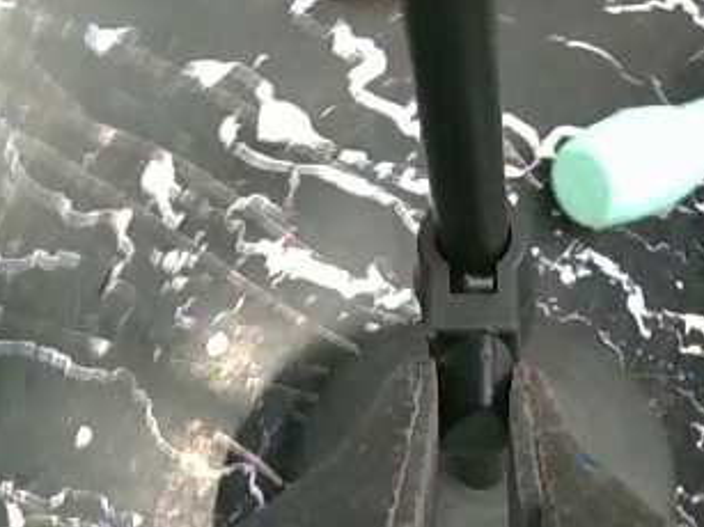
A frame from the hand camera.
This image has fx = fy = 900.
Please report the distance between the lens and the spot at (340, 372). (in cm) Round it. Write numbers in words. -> Thirty-two centimetres
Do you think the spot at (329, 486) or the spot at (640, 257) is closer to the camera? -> The spot at (329, 486)
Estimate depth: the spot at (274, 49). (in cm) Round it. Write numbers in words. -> Thirty-three centimetres
